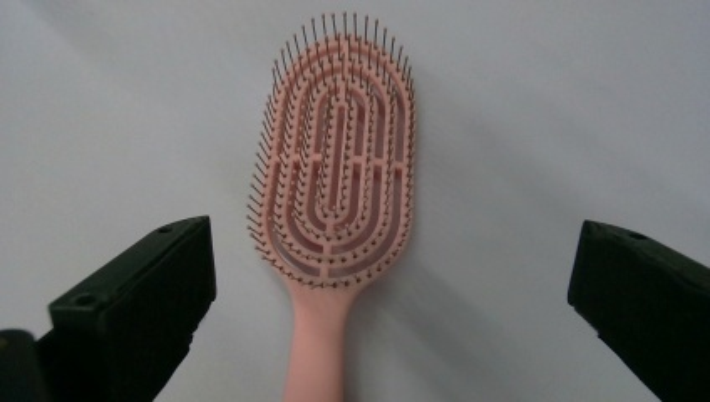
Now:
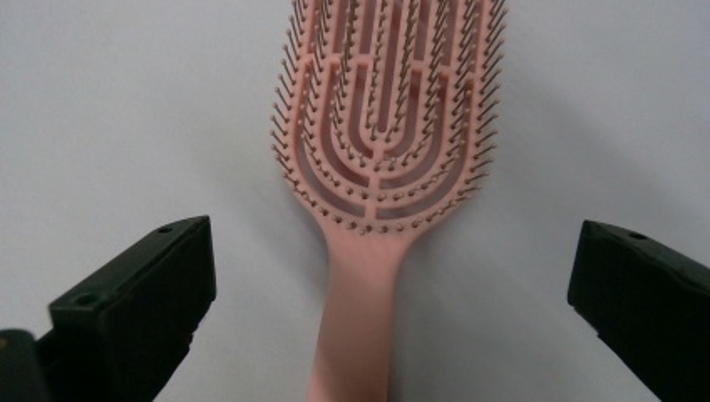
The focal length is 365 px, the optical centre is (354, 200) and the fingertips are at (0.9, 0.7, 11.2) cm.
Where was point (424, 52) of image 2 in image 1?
[362, 150]
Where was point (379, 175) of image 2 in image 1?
[330, 243]
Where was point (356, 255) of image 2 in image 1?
[314, 306]
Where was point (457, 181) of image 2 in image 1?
[392, 244]
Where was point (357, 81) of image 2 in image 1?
[312, 173]
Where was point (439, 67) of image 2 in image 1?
[373, 160]
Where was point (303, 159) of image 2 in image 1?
[273, 235]
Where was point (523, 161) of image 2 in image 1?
[444, 227]
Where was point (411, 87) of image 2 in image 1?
[353, 176]
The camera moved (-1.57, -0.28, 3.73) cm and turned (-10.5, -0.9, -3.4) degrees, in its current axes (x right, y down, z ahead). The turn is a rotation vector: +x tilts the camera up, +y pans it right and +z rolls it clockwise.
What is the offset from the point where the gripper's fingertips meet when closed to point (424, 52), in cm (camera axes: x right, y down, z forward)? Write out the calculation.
In image 1: (362, 150)
Lens distortion: small
With the camera's turn undone = (362, 150) rotated by (10.5, 0.9, 3.4) degrees = (373, 80)
Parallax in x = 373 - 424 = -51 px
Pixels from centre = 373 - 354 = 19 px
Depth = (focal length × move right - pixels from centre × move ahead) / parallax = (365 × (-1.57) - 19 × 3.73) / (-51) = (-573.05 - 70.87) / (-51) = -643.92 / (-51) = 12.6 cm
Right of the camera = (x - centre x) × depth / focal length = (424 - 354) × 12.6 / 365 = 2.4 cm
Down from the camera = (y - centre y) × depth / focal length = (52 - 200) × 12.6 / 365 = -5.1 cm
Offset = (right, down, depth) - fingertips = (2.4, -5.1, 12.6) - (0.9, 0.7, 11.2) = (1.5, -5.8, 1.4) cm
Between the fingers? no
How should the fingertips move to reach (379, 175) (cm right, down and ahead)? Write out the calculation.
In image 1: (330, 243)
Lens distortion: small
With the camera's turn undone = (330, 243) rotated by (10.5, 0.9, 3.4) degrees = (335, 175)
Parallax in x = 335 - 379 = -44 px
Pixels from centre = 335 - 354 = -19 px
Depth = (focal length × move right - pixels from centre × move ahead) / parallax = (365 × (-1.57) - (-19) × 3.73) / (-44) = (-573.05 - (-70.87)) / (-44) = -502.18 / (-44) = 11.4 cm
Right of the camera = (x - centre x) × depth / focal length = (379 - 354) × 11.4 / 365 = 0.8 cm
Down from the camera = (y - centre y) × depth / focal length = (175 - 200) × 11.4 / 365 = -0.8 cm
Offset = (right, down, depth) - fingertips = (0.8, -0.8, 11.4) - (0.9, 0.7, 11.2) = (-0.1, -1.5, 0.2) cm
Between the fingers? maybe
